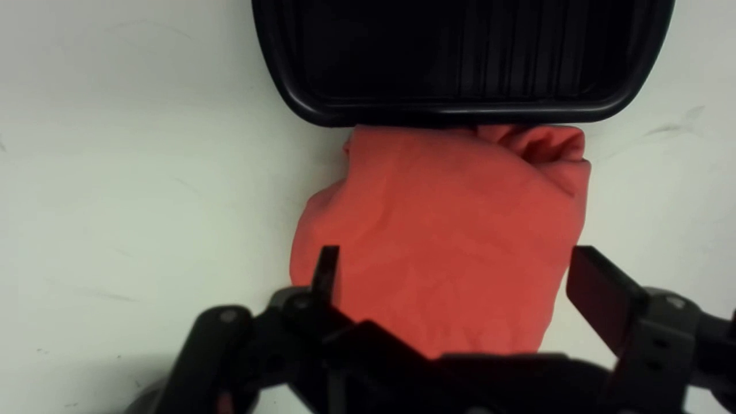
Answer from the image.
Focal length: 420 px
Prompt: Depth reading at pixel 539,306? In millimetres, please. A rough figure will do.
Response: Roughly 277 mm.

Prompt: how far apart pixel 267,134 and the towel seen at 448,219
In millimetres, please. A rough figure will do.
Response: Roughly 141 mm.

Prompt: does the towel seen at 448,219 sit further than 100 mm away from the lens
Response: Yes.

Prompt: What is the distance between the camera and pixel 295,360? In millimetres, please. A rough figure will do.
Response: Roughly 116 mm.

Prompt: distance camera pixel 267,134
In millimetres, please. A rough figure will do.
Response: Roughly 297 mm.

